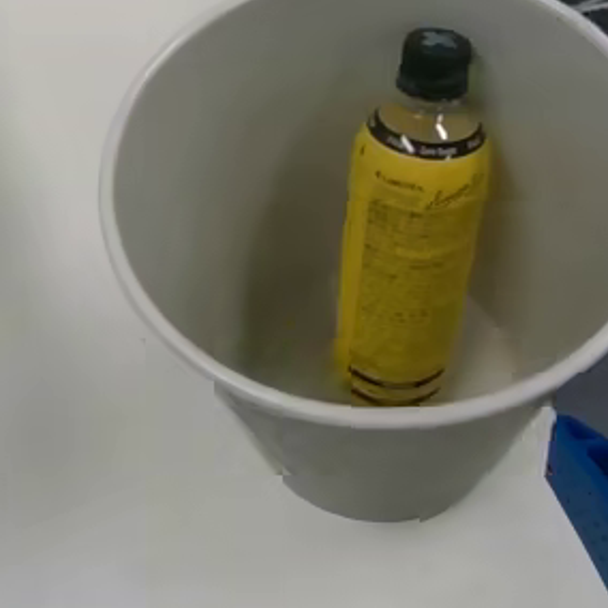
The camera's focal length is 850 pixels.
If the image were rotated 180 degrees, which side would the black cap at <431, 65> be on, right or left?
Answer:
left
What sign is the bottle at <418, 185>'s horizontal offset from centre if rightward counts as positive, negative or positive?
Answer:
positive
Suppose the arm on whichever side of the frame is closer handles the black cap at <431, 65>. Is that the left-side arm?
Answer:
no
